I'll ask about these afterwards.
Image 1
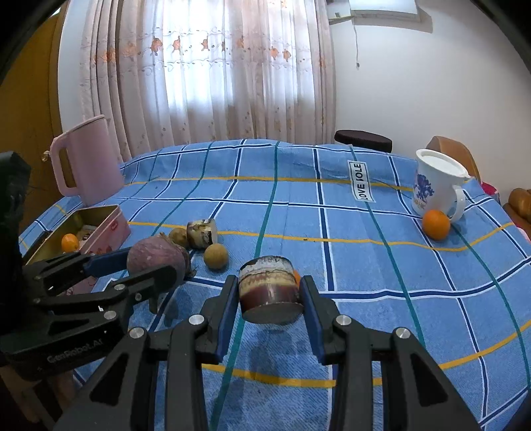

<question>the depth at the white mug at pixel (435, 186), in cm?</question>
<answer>roughly 22.2 centimeters</answer>
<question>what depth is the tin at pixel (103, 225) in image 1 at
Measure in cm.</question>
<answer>roughly 20.8 centimeters</answer>
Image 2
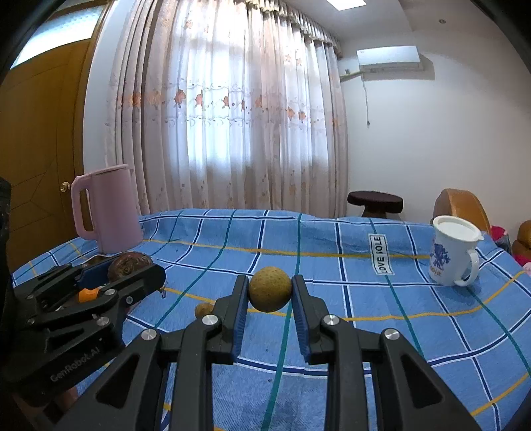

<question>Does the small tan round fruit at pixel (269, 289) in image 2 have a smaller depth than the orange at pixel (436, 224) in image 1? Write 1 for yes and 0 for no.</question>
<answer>1</answer>
